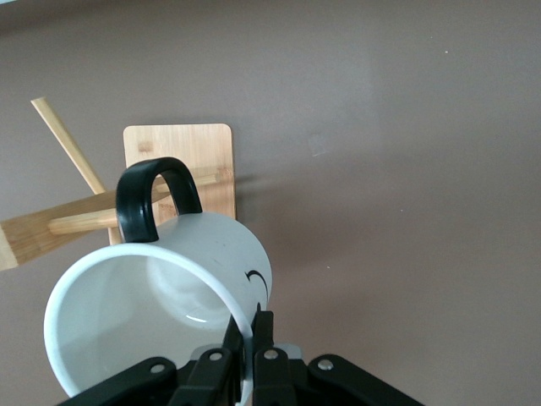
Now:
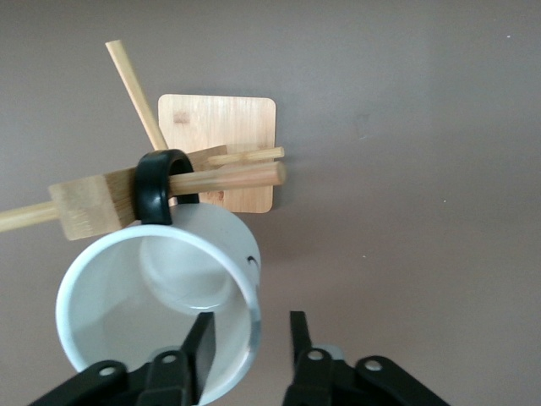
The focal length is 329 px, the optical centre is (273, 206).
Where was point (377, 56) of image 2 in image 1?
[323, 77]
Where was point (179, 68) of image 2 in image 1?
[141, 102]
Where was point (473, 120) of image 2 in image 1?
[422, 131]
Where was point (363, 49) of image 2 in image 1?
[309, 72]
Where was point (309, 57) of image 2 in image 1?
[259, 82]
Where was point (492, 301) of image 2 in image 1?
[459, 305]
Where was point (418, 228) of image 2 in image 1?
[378, 238]
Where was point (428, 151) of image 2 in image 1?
[381, 163]
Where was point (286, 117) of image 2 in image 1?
[242, 139]
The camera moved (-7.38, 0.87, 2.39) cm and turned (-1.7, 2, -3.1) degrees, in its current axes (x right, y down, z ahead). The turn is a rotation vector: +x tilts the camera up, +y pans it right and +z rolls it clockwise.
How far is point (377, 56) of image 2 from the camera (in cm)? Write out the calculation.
In image 1: (323, 77)
Lens distortion: small
Corrected for the turn = (323, 77) rotated by (1.7, -2, 3.1) degrees = (319, 69)
Parallax in x = 319 − 377 = -58 px
Pixels from centre = 319 − 273 = 46 px
Depth = (focal length × move right − pixels from centre × move ahead) ÷ parallax = (329 × (-7.38) − 46 × 2.39) ÷ (-58) = (-2428.02 − 109.94) ÷ (-58) = -2537.96 ÷ (-58) = 43.8 cm
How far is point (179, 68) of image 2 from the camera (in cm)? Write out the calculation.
In image 1: (141, 102)
Lens distortion: small
Corrected for the turn = (141, 102) rotated by (1.7, -2, 3.1) degrees = (132, 82)
Parallax in x = 132 − 179 = -47 px
Pixels from centre = 132 − 273 = -141 px
Depth = (focal length × move right − pixels from centre × move ahead) ÷ parallax = (329 × (-7.38) − (-141) × 2.39) ÷ (-47) = (-2428.02 − (-336.99)) ÷ (-47) = -2091.03 ÷ (-47) = 44.5 cm
